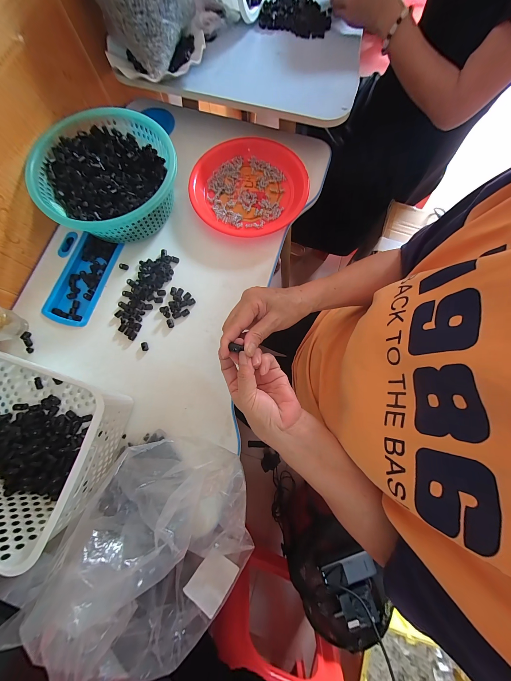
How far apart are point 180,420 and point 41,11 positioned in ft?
2.322

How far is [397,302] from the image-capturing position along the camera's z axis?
0.800 feet

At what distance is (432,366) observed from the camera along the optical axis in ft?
0.610

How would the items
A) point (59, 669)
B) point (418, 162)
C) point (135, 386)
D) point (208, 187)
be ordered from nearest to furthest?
point (59, 669)
point (135, 386)
point (208, 187)
point (418, 162)

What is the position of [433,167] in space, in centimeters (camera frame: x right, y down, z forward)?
(54.4, -53.0, 70.9)

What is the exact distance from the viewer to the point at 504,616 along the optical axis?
133mm

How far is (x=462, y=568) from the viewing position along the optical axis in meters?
0.157

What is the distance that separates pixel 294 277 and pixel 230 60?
80.0 centimetres

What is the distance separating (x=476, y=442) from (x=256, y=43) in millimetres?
815

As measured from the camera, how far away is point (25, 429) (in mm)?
380

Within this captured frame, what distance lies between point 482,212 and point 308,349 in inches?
11.60

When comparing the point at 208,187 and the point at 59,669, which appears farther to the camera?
the point at 208,187

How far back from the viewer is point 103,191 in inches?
17.12

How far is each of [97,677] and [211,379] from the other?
1.046 ft

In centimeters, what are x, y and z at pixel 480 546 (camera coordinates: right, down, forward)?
(13.9, 12.8, 14.4)

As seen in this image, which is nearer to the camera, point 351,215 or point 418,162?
point 418,162

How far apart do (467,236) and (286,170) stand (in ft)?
1.277

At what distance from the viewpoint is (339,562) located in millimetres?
559

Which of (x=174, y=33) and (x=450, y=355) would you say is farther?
(x=174, y=33)

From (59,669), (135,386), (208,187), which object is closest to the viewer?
(59,669)

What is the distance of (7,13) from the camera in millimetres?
349

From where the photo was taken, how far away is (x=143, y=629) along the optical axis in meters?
0.261

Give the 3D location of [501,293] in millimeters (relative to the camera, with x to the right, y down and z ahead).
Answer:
(169, -32, 159)
